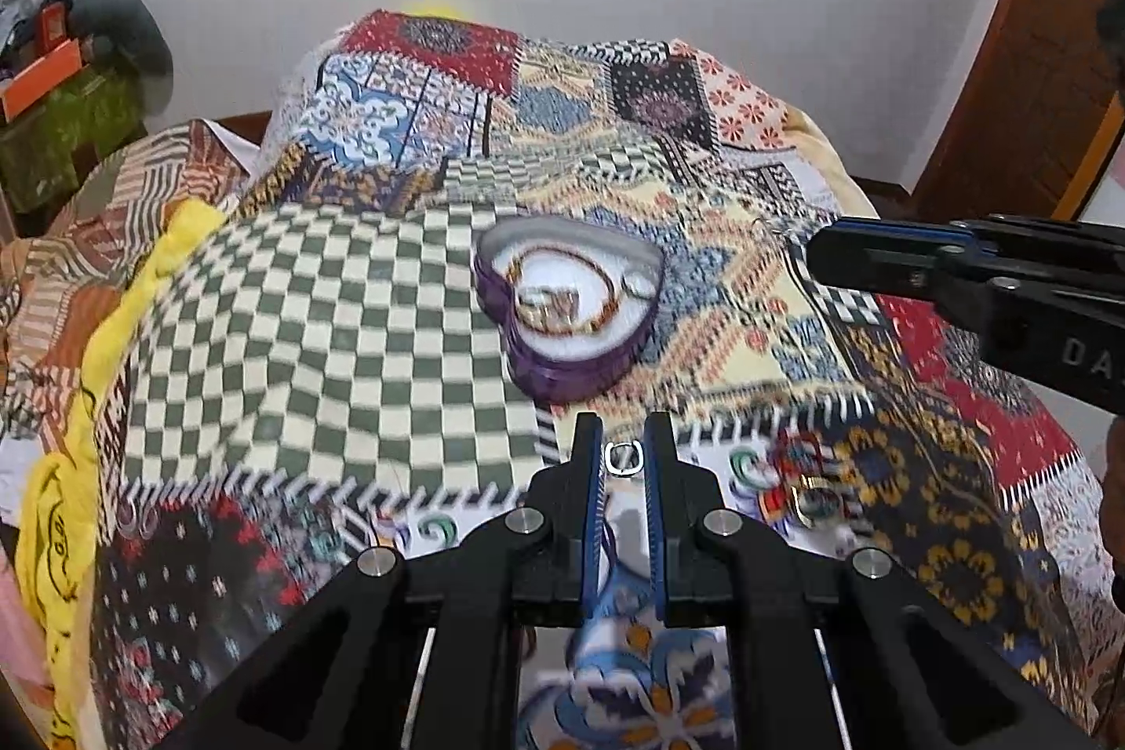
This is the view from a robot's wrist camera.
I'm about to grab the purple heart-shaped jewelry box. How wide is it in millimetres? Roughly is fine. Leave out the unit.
91
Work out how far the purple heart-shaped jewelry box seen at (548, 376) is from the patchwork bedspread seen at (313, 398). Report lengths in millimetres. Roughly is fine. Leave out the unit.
111
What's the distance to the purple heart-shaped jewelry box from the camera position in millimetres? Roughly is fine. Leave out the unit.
218
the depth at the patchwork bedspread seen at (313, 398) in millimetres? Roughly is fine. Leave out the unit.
180
